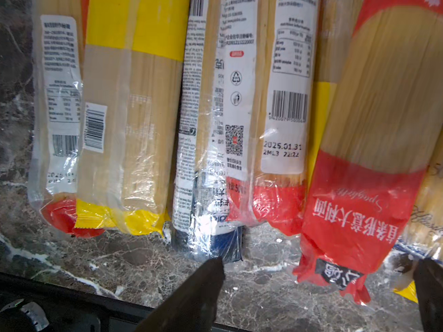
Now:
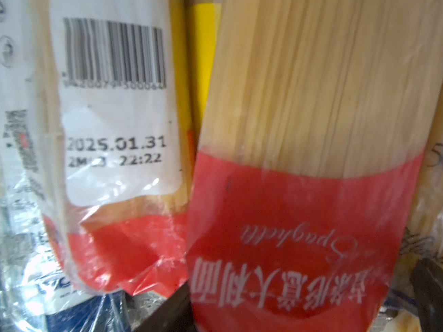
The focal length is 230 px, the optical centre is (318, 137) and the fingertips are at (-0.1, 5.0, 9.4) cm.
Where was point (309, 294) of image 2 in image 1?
[365, 225]
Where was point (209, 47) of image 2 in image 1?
[325, 102]
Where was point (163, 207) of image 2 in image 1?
[293, 181]
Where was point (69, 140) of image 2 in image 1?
[265, 142]
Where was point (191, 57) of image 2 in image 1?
[313, 106]
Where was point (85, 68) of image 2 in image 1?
[278, 111]
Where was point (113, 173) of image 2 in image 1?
[280, 159]
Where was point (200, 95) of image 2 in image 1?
[315, 125]
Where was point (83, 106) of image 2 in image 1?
[274, 128]
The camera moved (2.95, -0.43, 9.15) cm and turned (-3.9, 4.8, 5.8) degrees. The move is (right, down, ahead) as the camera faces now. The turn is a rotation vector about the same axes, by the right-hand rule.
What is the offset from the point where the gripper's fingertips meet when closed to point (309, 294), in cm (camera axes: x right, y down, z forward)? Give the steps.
Same point in image 1: (365, 225)
Lens distortion: small
Without the rotation = (365, 225) rotated by (3.9, -4.8, -5.8) degrees = (352, 202)
Disparity in y = 202 - 294 = -92 px
Pixels from centre = 202 - 137 = 65 px
Depth = (focal length · move down - pixels from centre · move ahead) / disparity = (230 · (-0.43) - 65 · 9.15) / (-92) = (-98.9 - 594.75) / (-92) = -693.65 / (-92) = 7.5 cm
Right of the camera ≈ -0.3 cm
Down from the camera ≈ 4.8 cm
Offset = (right, down, depth) - fingertips = (-0.3, 4.8, 7.5) - (-0.1, 5.0, 9.4) = (-0.2, -0.2, -1.9) cm
Between the fingers? maybe
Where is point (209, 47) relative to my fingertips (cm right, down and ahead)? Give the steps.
Same point in image 1: (325, 102)
Lens distortion: small
Without the rotation = (325, 102) rotated by (3.9, -4.8, -5.8) degrees = (301, 86)
Disparity in x = 301 - 209 = 92 px
Pixels from centre = 301 - 318 = -17 px
Depth = (focal length · move right - pixels from centre · move ahead) / disparity = (230 · 2.95 - (-17) · 9.15) / 92 = (678.5 - (-155.55)) / 92 = 834.05 / 92 = 9.1 cm
Right of the camera = (x - centre x) · depth / focal length = (209 - 318) · 9.1 / 230 = -4.3 cm
Down from the camera = (y - centre y) · depth / focal length = (47 - 137) · 9.1 / 230 = -3.6 cm
Offset = (right, down, depth) - fingertips = (-4.3, -3.6, 9.1) - (-0.1, 5.0, 9.4) = (-4.2, -8.6, -0.3) cm
Between the fingers? no
